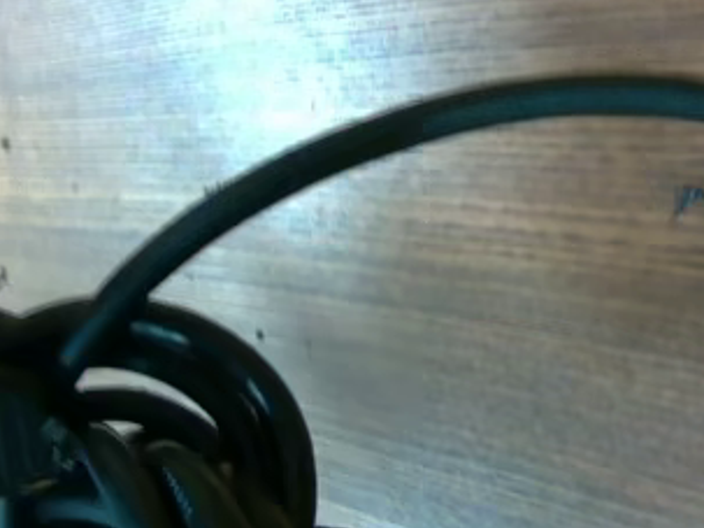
* **distance camera to the point at (324, 236):** 22.4 centimetres
* **the point at (417, 187) range from camera:** 20.8 centimetres
* **camera range to the point at (537, 447):** 19.9 centimetres
* **real distance the point at (54, 410) to the point at (537, 447):** 13.4 centimetres
* **the point at (505, 394) depth:** 20.2 centimetres
* **camera-to-point at (170, 282) distance:** 25.7 centimetres
* **distance camera to the point at (126, 157):** 26.2 centimetres
